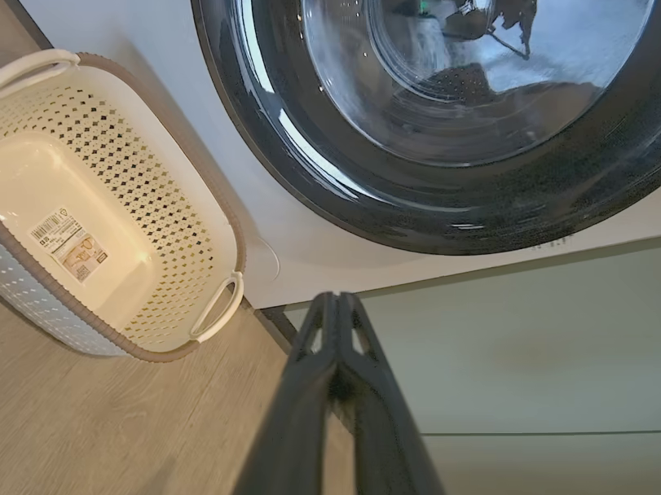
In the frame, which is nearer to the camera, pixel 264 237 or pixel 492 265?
pixel 492 265

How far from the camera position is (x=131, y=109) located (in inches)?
17.81

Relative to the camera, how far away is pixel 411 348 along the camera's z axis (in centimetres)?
64.4

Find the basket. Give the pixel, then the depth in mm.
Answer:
(160,209), 533 mm

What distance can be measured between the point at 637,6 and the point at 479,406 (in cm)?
62.1

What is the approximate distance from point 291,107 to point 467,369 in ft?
1.596

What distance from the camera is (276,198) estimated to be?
0.528m

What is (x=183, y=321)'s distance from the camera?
1.529 ft

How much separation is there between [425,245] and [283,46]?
0.260 metres

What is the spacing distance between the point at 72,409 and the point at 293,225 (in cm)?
33.4

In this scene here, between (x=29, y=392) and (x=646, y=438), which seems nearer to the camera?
(x=29, y=392)

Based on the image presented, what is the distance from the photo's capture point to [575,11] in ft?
1.072

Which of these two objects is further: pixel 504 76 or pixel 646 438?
pixel 646 438

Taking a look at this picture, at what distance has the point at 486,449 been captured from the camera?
2.592ft

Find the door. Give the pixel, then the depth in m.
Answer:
[470,216], 0.428 m

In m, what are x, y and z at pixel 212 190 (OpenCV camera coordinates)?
(-0.150, -0.073, 0.510)

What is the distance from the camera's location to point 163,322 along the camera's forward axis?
0.482 metres

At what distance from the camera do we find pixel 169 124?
0.473m

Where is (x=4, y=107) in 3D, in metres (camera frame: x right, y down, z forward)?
(-0.298, -0.129, 0.359)
